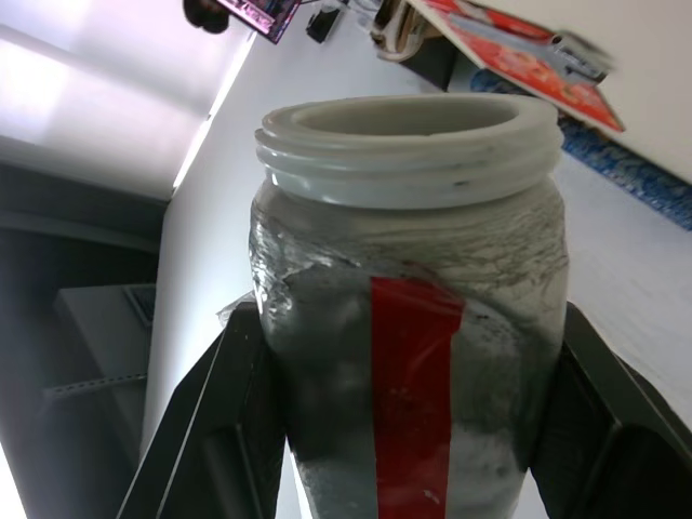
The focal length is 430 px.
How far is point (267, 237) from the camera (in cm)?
6.3
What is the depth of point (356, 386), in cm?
6.3
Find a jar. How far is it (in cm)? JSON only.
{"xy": [411, 356], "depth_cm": 5.9}
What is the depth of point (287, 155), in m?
0.060
